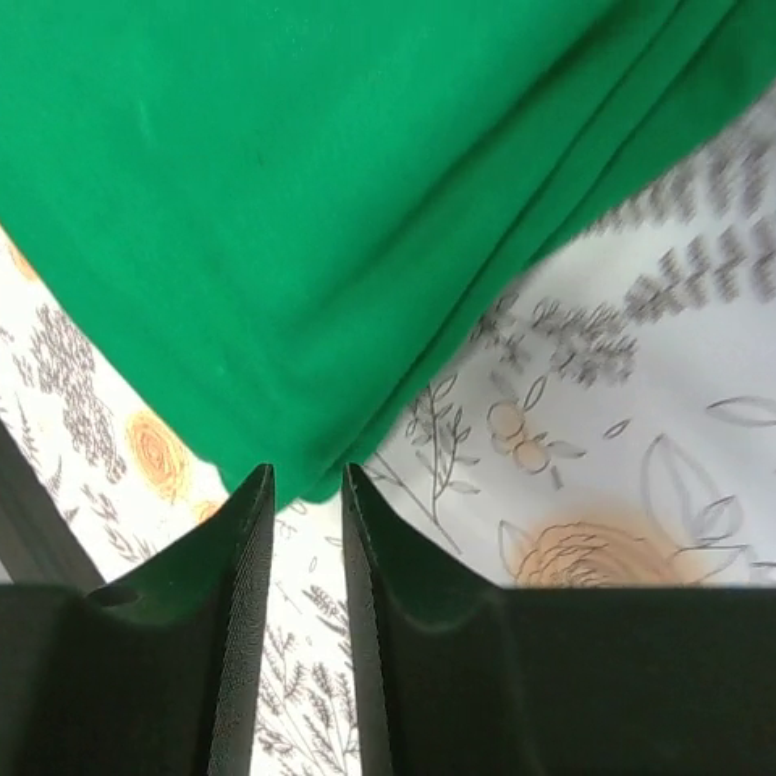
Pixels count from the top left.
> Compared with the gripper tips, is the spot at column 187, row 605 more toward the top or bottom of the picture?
bottom
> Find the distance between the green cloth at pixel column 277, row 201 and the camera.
around 14.1cm
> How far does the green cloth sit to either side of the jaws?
0.7cm to the left
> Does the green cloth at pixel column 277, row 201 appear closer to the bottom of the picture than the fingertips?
no
